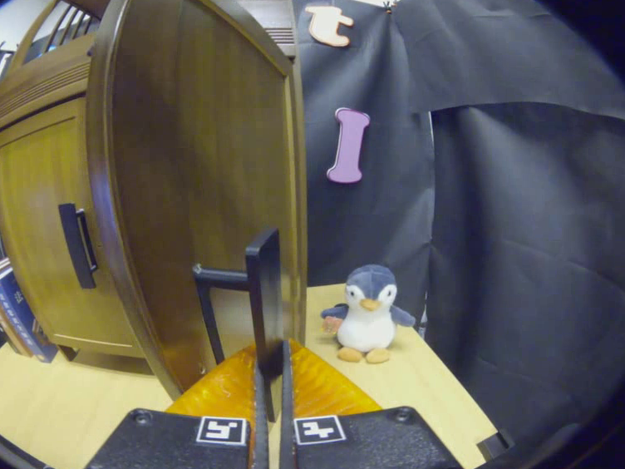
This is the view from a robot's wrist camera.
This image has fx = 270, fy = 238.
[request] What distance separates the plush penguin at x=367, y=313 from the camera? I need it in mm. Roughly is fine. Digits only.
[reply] 481
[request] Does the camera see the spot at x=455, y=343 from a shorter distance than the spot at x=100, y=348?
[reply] No.
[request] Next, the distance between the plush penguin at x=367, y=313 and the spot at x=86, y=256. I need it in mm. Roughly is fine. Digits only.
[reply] 490
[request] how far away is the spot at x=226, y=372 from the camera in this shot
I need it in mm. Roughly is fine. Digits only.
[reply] 103
